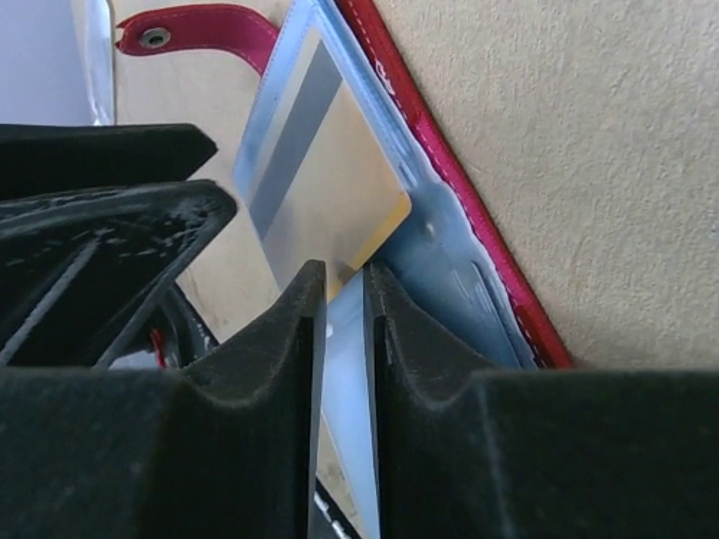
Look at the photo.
How far ahead of the fingertips is the gold credit card, measured along the gripper's pointing direction (centimetres)? -> 1.6cm.
I need to line up with the gold credit card. How far sideways (centimetres)? -> 0.5cm to the left.
